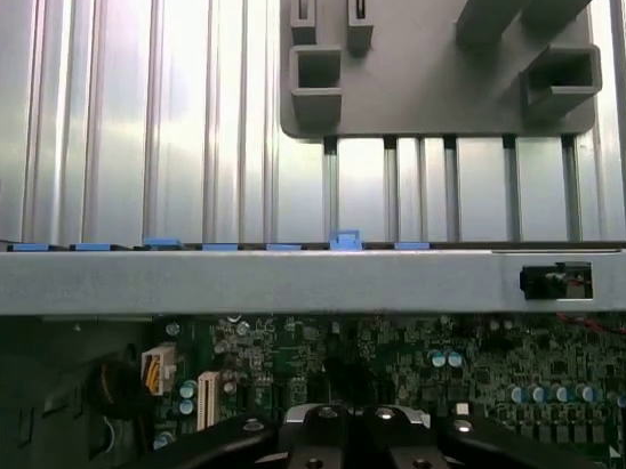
**Question:** How far off is the grey holder at (562, 79) from whoever took this picture?
**Answer:** 27.8 cm.

**Question:** Could a parallel gripper set to 2 cm close around the grey holder at (562, 79)? Return a boolean.
**Answer:** False

